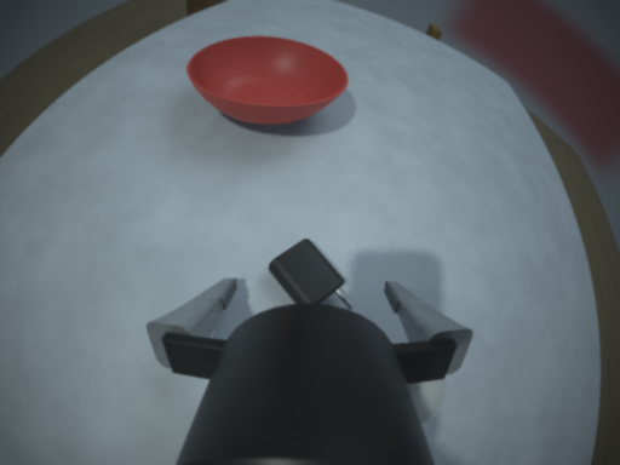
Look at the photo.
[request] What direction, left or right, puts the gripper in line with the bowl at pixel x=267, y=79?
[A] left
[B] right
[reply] [A]
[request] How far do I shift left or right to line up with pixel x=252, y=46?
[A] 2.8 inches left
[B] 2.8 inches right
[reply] [A]
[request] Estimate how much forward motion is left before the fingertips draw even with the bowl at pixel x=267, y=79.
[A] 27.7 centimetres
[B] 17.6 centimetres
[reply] [B]
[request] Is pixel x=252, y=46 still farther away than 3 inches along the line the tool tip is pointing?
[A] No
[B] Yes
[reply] [B]
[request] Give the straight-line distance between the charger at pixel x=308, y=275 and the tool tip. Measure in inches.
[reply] 0.3 inches
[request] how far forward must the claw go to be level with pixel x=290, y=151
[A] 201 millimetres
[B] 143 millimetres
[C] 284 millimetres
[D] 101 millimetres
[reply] [D]
